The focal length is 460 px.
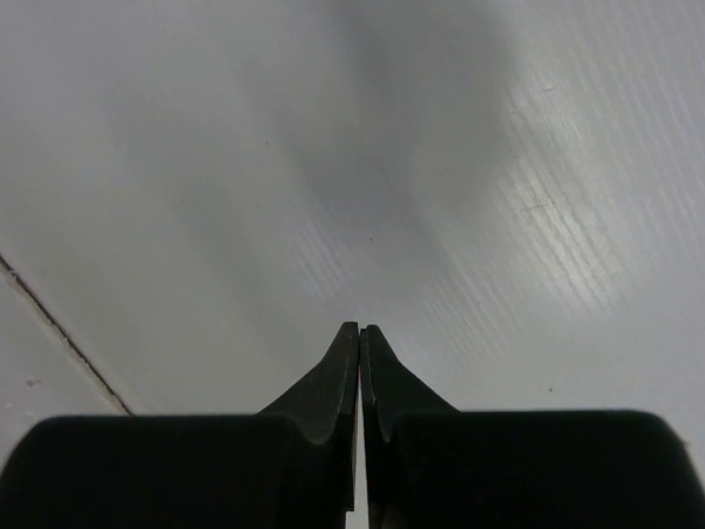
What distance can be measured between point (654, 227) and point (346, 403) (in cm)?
17.2

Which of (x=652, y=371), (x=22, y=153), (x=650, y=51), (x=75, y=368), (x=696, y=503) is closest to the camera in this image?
(x=696, y=503)

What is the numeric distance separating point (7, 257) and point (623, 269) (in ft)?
1.070

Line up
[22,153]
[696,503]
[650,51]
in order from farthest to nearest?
[22,153]
[650,51]
[696,503]

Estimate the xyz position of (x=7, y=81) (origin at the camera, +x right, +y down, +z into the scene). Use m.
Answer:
(-0.170, -0.090, 0.233)

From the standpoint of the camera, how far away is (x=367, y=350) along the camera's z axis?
11.7 centimetres

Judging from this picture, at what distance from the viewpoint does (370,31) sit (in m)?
0.189

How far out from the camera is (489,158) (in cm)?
19.6

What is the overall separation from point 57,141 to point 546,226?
243mm

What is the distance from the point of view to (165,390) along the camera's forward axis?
280 mm

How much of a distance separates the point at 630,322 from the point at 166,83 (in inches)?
9.45

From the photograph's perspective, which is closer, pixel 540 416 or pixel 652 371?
pixel 540 416

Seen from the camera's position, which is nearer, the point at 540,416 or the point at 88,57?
the point at 540,416

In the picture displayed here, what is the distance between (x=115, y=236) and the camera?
25.0cm

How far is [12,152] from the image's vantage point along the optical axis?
0.246m

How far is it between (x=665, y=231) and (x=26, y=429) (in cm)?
39.2

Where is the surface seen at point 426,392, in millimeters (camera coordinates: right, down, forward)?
(14, 25, 89)

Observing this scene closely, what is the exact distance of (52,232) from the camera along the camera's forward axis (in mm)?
258

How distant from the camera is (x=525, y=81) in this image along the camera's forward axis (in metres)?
0.183

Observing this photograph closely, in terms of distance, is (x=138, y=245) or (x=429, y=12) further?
(x=138, y=245)

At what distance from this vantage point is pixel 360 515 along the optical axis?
0.095 m

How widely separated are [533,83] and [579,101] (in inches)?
0.78

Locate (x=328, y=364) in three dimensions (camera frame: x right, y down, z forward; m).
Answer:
(-0.005, 0.023, 0.108)
